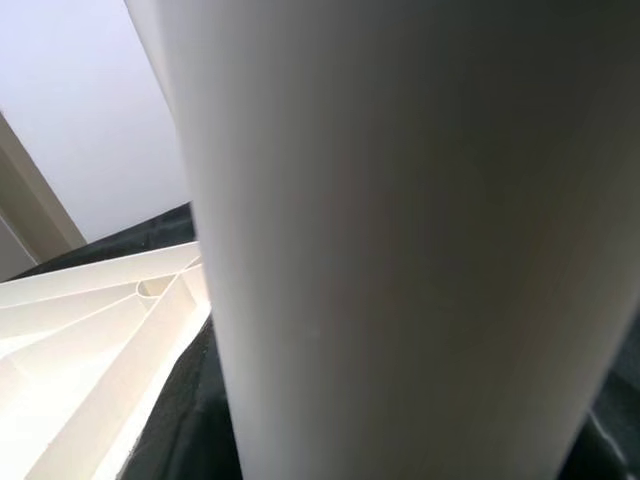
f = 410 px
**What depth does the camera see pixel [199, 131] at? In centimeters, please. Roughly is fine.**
It's about 6 cm away.

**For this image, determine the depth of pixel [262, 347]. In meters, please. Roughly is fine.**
0.06 m.

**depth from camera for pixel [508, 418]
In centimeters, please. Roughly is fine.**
The depth is 6 cm.

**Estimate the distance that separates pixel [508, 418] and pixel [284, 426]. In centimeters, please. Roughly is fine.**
Approximately 3 cm.

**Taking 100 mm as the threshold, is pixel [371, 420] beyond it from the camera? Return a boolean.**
False

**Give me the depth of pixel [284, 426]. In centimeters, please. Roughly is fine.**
Around 6 cm.

